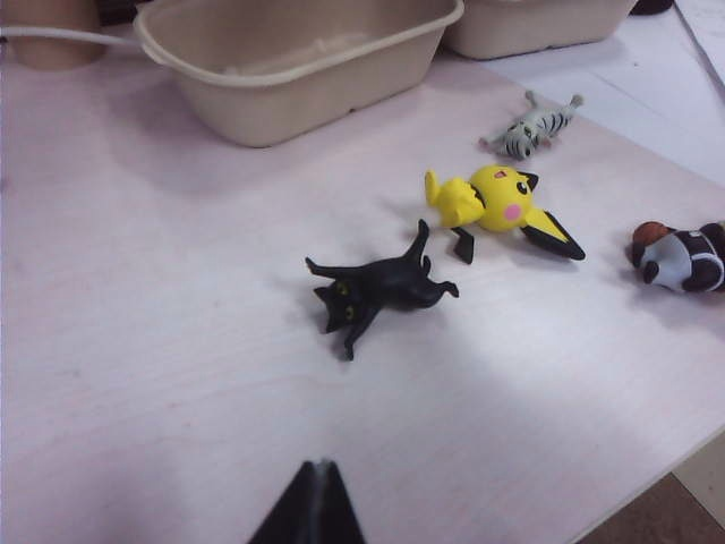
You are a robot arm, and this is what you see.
- Where does the black doll @ 391,282 sit laterally compared with the fingertips in metres? Answer in JSON. Use signs: + is right.
- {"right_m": 0.016}
- I need to line up with the striped doll @ 532,129. How far sideways in metres? Answer in JSON. Positive means right.
- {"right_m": 0.096}
- What's the remaining forward stroke to the striped doll @ 532,129 in metres? Answer in JSON.
- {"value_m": 0.224}
- Along the approach direction, how far is the black doll @ 391,282 past the fingertips in metres? Answer in JSON.
- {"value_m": 0.108}
- Using the camera on the wrist, should the hand be nudged up or down to point right at the striped doll @ 532,129? Answer in JSON.
- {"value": "up"}
